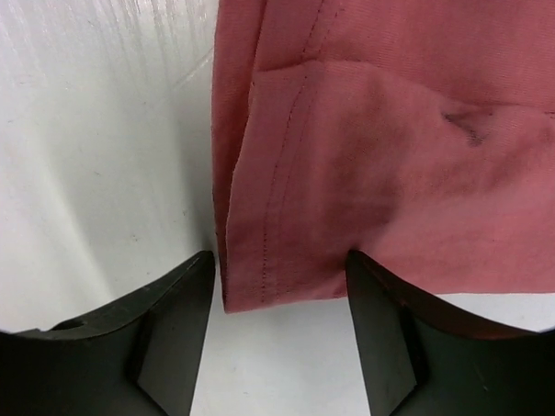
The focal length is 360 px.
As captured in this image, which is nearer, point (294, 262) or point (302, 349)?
point (294, 262)

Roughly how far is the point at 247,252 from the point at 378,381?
0.203 feet

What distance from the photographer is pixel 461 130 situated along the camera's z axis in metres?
0.117

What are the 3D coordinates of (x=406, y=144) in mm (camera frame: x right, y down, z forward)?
(42, -21, 117)

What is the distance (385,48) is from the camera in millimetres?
107

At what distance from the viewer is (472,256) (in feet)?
0.479

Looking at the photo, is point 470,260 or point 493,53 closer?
point 493,53

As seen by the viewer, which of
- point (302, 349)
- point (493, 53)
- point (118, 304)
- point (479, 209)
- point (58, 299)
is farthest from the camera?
point (302, 349)

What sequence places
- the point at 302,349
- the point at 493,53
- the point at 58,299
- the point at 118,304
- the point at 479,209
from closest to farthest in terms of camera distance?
1. the point at 118,304
2. the point at 493,53
3. the point at 479,209
4. the point at 58,299
5. the point at 302,349

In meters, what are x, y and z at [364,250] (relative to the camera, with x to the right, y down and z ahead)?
(0.033, 0.016, 0.139)

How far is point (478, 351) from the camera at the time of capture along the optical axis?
0.156 ft

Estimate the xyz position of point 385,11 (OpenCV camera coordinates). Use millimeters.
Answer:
(31, -56, 101)

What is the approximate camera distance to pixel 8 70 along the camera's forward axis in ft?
0.352

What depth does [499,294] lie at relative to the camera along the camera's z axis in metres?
0.169

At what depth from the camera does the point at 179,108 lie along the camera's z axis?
0.382 feet

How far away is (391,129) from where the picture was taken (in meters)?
0.115

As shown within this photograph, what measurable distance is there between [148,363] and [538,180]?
0.430ft

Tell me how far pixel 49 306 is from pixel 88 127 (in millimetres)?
88

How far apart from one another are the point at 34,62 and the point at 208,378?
161mm

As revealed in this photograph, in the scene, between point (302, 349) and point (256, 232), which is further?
point (302, 349)

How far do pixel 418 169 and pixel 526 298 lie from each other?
0.346 ft

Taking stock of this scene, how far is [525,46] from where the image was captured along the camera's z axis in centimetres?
10.8
